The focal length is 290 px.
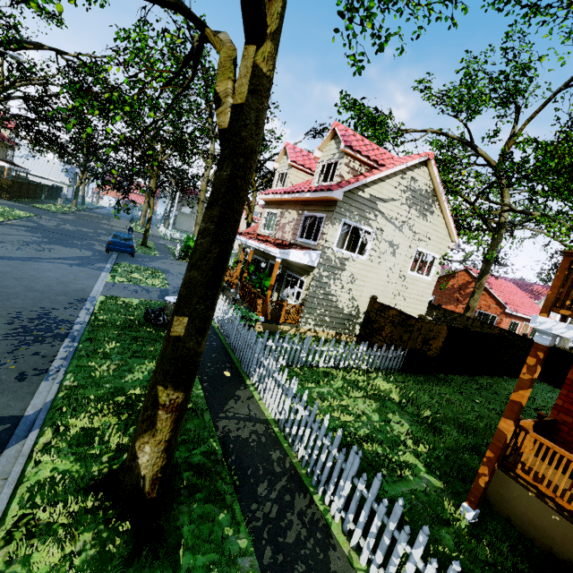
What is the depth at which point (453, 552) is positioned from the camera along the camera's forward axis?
438cm

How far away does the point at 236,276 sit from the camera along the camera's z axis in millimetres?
15680

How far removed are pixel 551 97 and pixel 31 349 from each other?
32480mm

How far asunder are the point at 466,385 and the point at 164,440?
13320 millimetres

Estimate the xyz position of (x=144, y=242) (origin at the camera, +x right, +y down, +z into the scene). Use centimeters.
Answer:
(-1303, -407, 2631)

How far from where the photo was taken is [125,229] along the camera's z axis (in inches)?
1438

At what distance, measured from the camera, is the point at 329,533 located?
420 centimetres

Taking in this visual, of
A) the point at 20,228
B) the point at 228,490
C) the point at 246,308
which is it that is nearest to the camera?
the point at 228,490

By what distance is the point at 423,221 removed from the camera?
47.5 feet

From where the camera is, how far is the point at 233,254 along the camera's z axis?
147 feet

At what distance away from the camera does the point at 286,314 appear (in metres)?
13.9

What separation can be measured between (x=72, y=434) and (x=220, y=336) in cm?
587

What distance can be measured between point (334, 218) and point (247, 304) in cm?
578

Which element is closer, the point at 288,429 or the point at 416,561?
the point at 416,561

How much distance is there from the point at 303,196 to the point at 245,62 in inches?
407

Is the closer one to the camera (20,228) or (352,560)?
(352,560)

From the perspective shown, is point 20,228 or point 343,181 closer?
point 343,181

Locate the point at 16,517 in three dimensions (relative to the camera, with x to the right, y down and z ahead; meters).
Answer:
(-3.17, 2.71, 3.37)

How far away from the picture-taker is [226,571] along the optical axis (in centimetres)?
338

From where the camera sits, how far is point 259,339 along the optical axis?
8.56 metres

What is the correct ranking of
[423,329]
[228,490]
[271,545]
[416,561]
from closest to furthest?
[416,561], [271,545], [228,490], [423,329]

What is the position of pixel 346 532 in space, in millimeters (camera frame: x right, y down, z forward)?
(873, 3605, 4203)

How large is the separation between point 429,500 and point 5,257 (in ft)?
56.7
